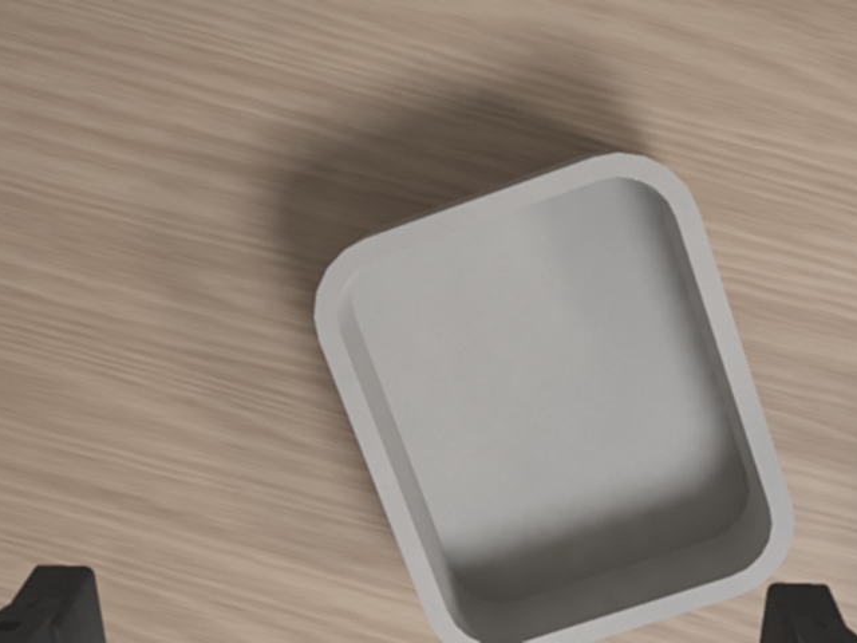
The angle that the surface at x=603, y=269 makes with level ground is 0 degrees.
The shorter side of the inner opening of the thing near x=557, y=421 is 95 mm.
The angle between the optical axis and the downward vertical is 11 degrees.
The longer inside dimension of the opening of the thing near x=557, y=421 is 117 mm.
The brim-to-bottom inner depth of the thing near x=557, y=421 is 28 mm.
